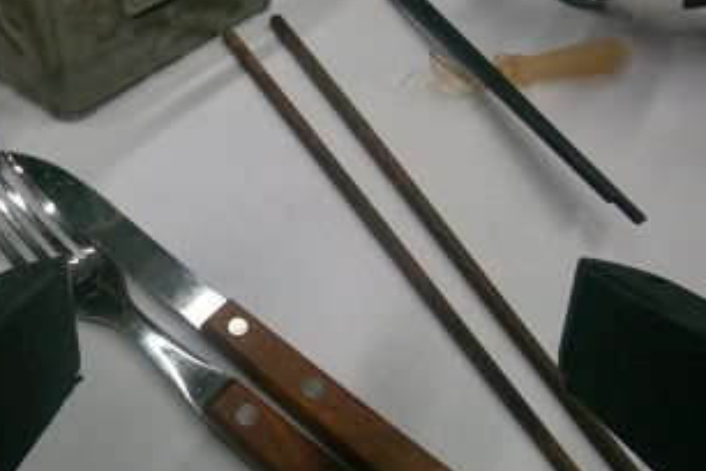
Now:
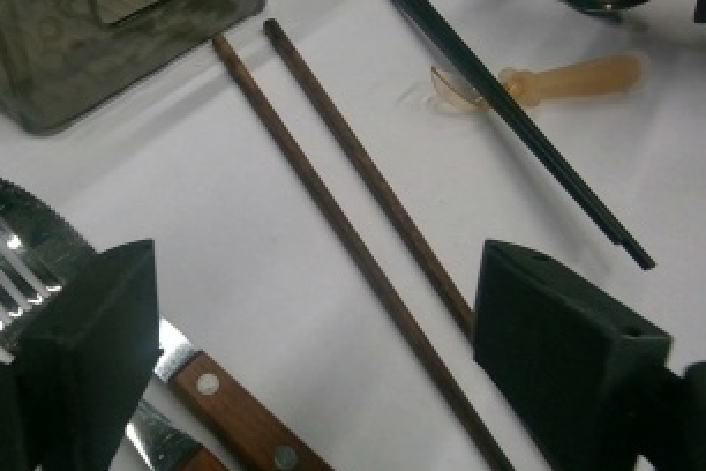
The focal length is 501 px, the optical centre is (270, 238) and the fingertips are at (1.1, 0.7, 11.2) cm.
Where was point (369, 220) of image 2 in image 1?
[377, 188]
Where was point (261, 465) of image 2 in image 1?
[290, 393]
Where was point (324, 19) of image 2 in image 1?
[326, 15]
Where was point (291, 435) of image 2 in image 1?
[317, 369]
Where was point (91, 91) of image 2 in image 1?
[113, 80]
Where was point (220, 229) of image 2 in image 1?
[239, 199]
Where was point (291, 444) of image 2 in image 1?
[318, 376]
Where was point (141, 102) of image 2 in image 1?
[160, 91]
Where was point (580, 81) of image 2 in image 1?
[569, 64]
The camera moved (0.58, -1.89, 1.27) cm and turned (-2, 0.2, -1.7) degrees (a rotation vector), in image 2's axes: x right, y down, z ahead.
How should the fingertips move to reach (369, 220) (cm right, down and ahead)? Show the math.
Match in image 1: (377, 188)
Lens distortion: small
Corrected for the turn = (377, 188) rotated by (2, -0.2, 1.7) degrees = (377, 174)
Disparity in y = 174 − 220 = -46 px
Pixels from centre = 174 − 238 = -64 px
Depth = (focal length × move down − pixels from centre × move ahead) / disparity = (501 × (-1.89) − (-64) × 1.27) / (-46) = (-946.89 − (-81.28)) / (-46) = -865.61 / (-46) = 18.8 cm
Right of the camera = (x − centre x) × depth / focal length = (369 − 270) × 18.8 / 501 = 3.7 cm
Down from the camera = (y − centre y) × depth / focal length = (220 − 238) × 18.8 / 501 = -0.7 cm
From the fingertips = (right, down, depth) − fingertips = (3.7, -0.7, 18.8) − (1.1, 0.7, 11.2) = (2.6, -1.4, 7.6) cm
Between the fingers? no
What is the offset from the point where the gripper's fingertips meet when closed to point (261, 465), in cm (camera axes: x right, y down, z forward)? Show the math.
Match in image 1: (290, 393)
Lens distortion: small
Corrected for the turn = (290, 393) rotated by (2, -0.2, 1.7) degrees = (284, 375)
Disparity in y = 375 − 465 = -90 px
Pixels from centre = 375 − 238 = 137 px
Depth = (focal length × move down − pixels from centre × move ahead) / disparity = (501 × (-1.89) − 137 × 1.27) / (-90) = (-946.89 − 173.99) / (-90) = -1120.88 / (-90) = 12.5 cm
Right of the camera = (x − centre x) × depth / focal length = (261 − 270) × 12.5 / 501 = -0.2 cm
Down from the camera = (y − centre y) × depth / focal length = (465 − 238) × 12.5 / 501 = 5.7 cm
From the fingertips = (right, down, depth) − fingertips = (-0.2, 5.7, 12.5) − (1.1, 0.7, 11.2) = (-1.3, 5.0, 1.3) cm
Between the fingers? no
